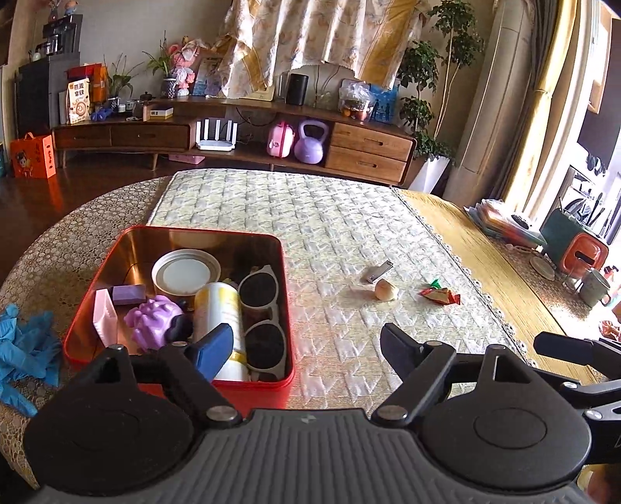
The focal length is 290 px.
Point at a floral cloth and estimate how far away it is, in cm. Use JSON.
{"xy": [310, 30], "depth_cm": 136.7}
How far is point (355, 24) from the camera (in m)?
1.30
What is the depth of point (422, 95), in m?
1.58
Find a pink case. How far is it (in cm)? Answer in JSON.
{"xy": [280, 140], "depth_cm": 159.8}
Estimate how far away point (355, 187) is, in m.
0.66
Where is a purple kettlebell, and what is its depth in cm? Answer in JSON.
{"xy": [309, 141], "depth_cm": 161.7}
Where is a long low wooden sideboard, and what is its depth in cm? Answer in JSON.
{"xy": [252, 154], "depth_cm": 168.4}
